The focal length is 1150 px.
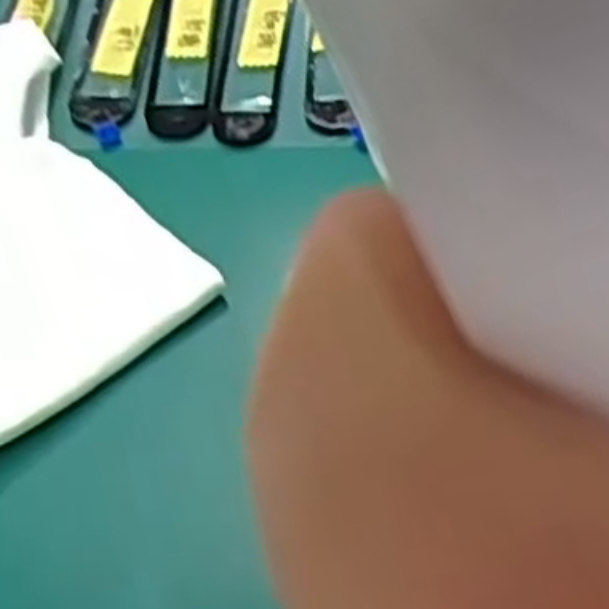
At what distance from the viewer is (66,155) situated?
27.5 cm

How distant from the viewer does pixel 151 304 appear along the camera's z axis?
244 mm

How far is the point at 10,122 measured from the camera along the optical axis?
0.275 meters

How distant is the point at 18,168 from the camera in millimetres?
268

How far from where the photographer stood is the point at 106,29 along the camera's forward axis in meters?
0.302

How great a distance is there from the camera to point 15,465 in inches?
8.91

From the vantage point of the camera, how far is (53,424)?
0.231 metres

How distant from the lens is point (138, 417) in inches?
9.29

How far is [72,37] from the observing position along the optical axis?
11.94 inches
